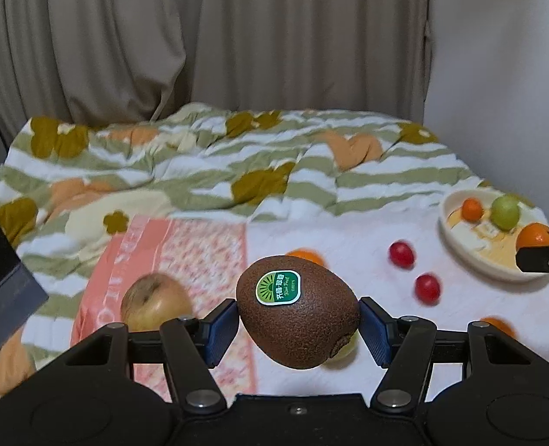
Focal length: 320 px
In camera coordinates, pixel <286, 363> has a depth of thirteen centimetres.
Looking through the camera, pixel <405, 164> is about ninety-five centimetres away.
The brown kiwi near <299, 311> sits thirteen centimetres from the camera.
